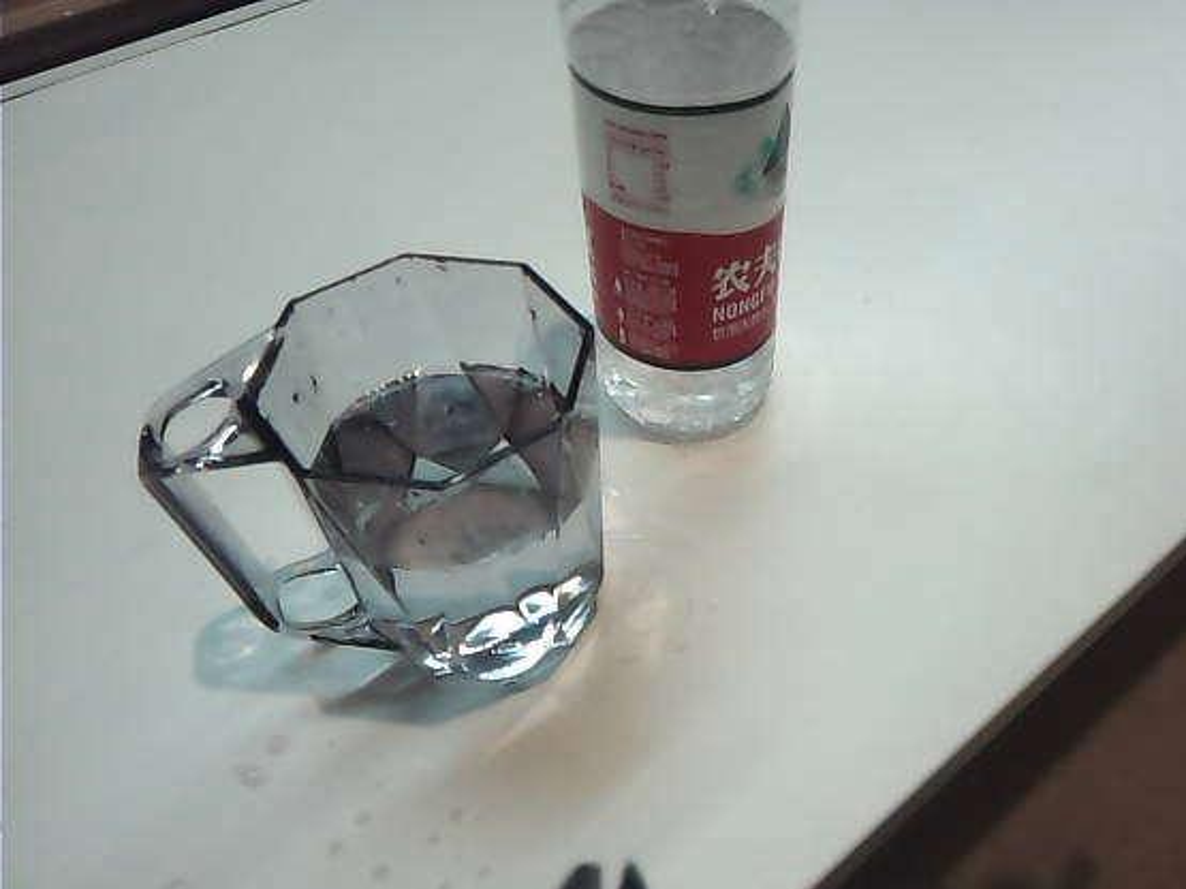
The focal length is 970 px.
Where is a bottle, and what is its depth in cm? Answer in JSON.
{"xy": [680, 80], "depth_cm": 26.1}
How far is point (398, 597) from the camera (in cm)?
25.1
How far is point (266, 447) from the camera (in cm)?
21.4
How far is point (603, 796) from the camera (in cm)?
27.0
